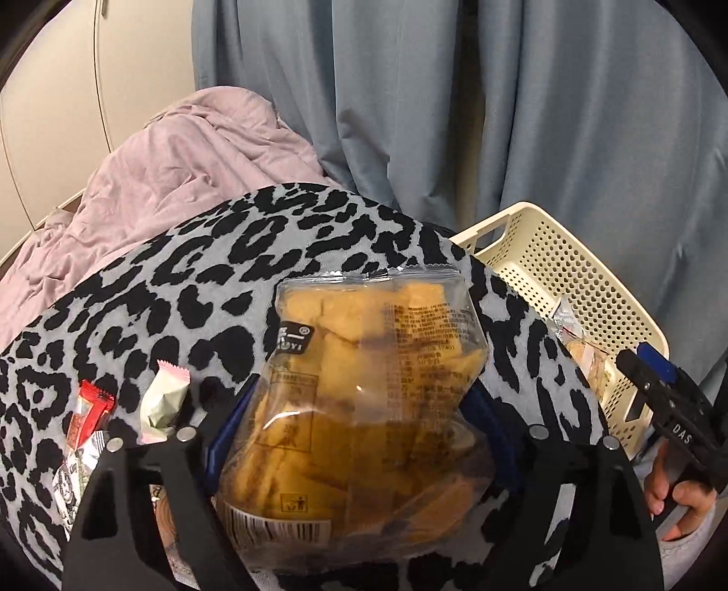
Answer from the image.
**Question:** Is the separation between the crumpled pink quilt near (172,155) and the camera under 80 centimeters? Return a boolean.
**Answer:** true

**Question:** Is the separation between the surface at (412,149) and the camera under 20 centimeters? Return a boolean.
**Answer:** false

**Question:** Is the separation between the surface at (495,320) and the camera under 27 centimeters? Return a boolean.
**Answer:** true

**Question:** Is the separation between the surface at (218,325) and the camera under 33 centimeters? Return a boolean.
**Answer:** true

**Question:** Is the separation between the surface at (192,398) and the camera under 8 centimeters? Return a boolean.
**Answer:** false

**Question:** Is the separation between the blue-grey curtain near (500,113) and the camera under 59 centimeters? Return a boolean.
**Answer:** true

